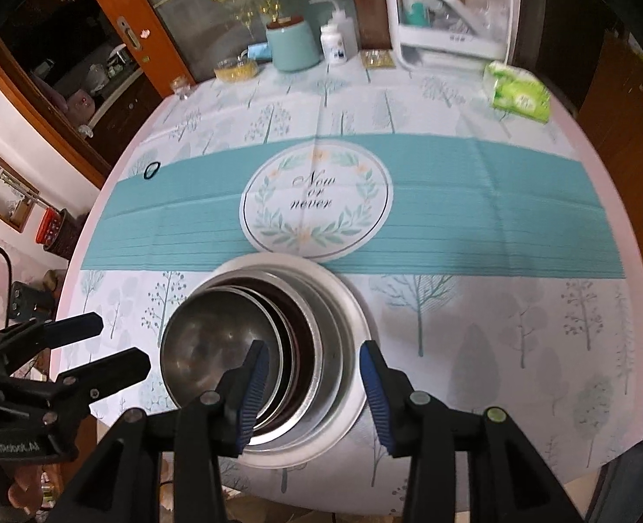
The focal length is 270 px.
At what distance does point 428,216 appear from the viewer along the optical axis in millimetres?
293

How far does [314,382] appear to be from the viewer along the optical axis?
183mm

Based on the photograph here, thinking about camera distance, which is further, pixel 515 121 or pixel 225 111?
pixel 225 111

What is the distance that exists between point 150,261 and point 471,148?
1.677ft

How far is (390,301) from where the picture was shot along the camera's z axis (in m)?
0.26

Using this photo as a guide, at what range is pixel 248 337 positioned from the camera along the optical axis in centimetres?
18.7

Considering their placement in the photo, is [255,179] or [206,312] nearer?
[206,312]

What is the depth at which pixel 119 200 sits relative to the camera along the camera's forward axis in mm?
443

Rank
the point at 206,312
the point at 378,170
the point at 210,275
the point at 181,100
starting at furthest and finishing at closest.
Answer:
the point at 181,100 > the point at 378,170 > the point at 210,275 > the point at 206,312

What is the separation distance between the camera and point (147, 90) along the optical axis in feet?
4.00

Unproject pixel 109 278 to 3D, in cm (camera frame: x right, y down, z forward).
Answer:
(-36.5, 2.3, 35.4)

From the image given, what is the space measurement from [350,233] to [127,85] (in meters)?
1.78

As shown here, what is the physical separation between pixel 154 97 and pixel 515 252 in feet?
6.68

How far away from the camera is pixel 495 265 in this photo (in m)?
0.25

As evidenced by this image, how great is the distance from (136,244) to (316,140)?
1.106 ft

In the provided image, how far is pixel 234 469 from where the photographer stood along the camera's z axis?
20.9 cm

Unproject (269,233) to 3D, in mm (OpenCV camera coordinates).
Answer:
(-63, -34, 322)

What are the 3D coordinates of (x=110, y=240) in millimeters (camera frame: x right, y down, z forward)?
(-403, -47, 394)

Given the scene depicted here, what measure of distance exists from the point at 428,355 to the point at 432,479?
0.680 feet

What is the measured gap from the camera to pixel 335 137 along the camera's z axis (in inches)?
14.85

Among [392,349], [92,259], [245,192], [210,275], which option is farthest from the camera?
[92,259]

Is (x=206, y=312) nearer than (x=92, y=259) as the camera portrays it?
Yes

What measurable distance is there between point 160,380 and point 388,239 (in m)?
0.33
